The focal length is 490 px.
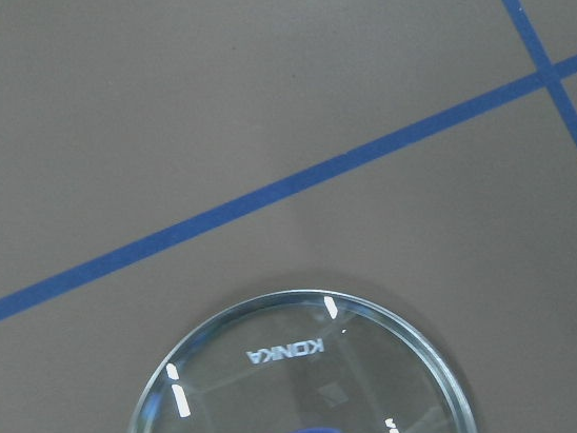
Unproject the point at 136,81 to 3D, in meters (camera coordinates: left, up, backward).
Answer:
(0.083, 0.074, -0.274)

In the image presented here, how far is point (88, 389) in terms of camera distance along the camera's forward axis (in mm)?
248

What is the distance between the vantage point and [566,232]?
27.5 centimetres

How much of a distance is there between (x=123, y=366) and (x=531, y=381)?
218 mm

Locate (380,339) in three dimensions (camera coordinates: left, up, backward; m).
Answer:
(-0.049, -0.066, -0.258)

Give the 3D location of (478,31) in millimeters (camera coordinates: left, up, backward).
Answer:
(-114, 111, -291)

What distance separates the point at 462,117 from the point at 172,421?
0.230 metres

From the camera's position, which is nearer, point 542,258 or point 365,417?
point 365,417

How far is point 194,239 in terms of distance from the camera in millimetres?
263

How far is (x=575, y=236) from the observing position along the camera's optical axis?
10.84 inches

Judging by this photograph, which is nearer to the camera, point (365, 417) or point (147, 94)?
point (365, 417)

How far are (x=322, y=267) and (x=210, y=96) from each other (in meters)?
0.113

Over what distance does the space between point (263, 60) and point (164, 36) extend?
5.6 cm

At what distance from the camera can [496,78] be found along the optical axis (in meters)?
0.287

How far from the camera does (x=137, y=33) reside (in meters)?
0.278

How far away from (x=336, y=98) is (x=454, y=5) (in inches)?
3.70

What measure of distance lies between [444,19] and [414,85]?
47 mm

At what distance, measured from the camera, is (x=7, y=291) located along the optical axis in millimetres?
253

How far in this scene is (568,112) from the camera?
287 mm

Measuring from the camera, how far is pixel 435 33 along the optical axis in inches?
11.37
